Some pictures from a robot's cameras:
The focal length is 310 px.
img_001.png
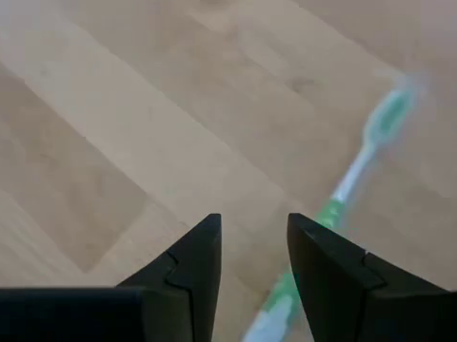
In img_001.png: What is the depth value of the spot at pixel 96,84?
The spot at pixel 96,84 appears at a camera distance of 17.4 centimetres.

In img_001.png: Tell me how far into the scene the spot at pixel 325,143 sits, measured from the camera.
The distance from the camera to the spot at pixel 325,143 comes out to 16.3 centimetres.

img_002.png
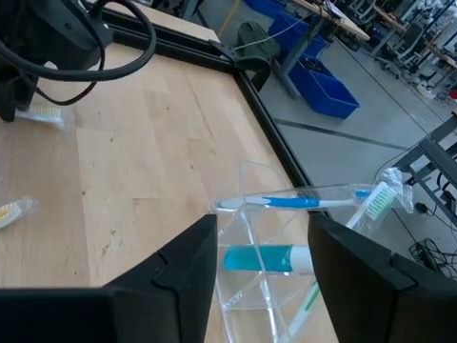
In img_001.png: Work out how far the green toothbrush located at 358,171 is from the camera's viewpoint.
The z-distance from the camera to the green toothbrush located at 358,171 is 15.8 centimetres.

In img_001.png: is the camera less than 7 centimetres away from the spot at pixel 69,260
No

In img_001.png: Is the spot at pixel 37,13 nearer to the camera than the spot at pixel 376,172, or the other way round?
Comparing how far the spot at pixel 376,172 and the spot at pixel 37,13 are from the camera, the nearer is the spot at pixel 376,172.

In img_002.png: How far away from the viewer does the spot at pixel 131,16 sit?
The distance between the lens and the spot at pixel 131,16 is 54.9 centimetres.

